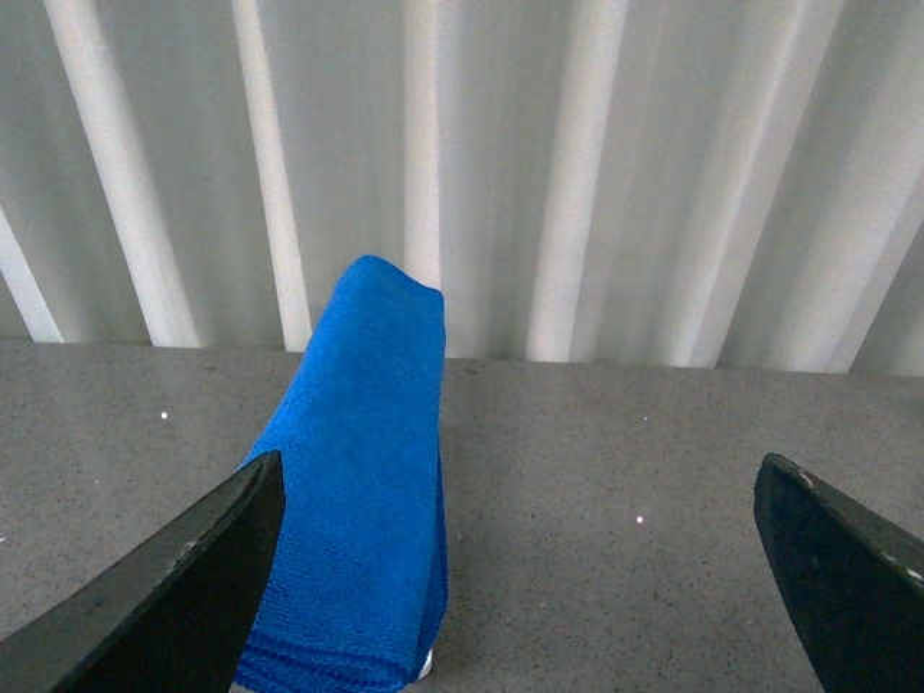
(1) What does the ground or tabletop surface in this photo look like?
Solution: Dark grey and speckled
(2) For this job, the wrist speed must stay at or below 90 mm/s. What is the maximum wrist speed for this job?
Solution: 90 mm/s
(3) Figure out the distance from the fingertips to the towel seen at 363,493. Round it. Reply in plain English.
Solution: 8 inches away.
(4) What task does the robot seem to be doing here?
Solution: Probably reaching for the blue cloth
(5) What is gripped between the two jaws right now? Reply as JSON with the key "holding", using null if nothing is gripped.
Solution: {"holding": null}
